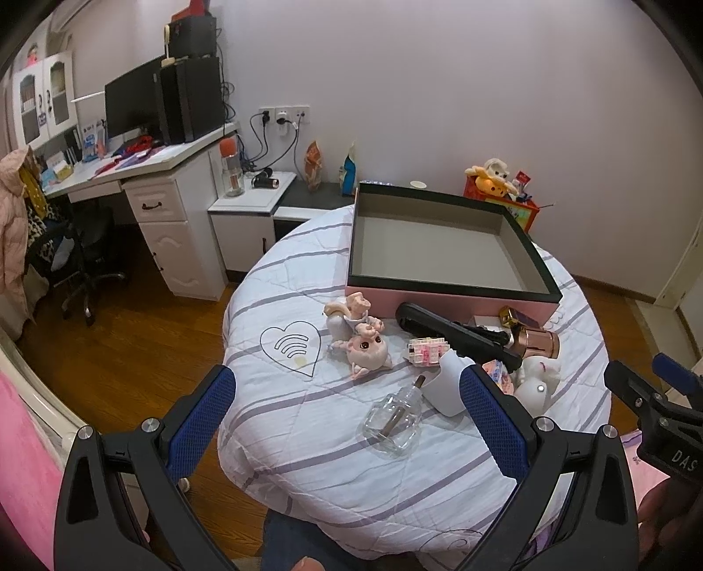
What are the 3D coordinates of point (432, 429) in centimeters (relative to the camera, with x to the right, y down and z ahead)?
(8.1, 13.1, 21.8)

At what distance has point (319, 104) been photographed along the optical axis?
1.016 meters

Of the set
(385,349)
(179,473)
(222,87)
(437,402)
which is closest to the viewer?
(179,473)

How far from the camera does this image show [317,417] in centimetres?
22.5

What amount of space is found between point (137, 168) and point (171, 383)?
0.870 m

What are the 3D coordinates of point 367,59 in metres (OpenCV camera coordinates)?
(0.098, -0.969, 0.840)

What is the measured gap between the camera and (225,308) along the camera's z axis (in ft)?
3.993

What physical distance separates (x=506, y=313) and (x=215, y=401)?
1.007 feet

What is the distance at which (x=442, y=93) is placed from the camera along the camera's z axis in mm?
902

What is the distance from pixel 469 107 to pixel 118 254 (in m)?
2.288

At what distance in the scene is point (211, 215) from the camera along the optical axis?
40.78 inches

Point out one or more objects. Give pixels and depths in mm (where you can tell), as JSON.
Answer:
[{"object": "monitor", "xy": [131, 105]}, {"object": "clear glass bottle", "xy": [393, 421]}, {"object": "pink doll", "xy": [367, 348], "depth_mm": 248}, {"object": "office chair", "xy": [83, 263]}, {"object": "low cabinet", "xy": [255, 219], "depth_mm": 1038}, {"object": "round quilted table", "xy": [307, 421], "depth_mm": 222}]

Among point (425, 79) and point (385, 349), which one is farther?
point (425, 79)

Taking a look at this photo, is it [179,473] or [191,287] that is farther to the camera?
[191,287]

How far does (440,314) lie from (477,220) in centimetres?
25.7

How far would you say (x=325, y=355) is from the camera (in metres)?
0.272

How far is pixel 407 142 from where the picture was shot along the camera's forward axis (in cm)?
110.0

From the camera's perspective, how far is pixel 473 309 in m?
0.290
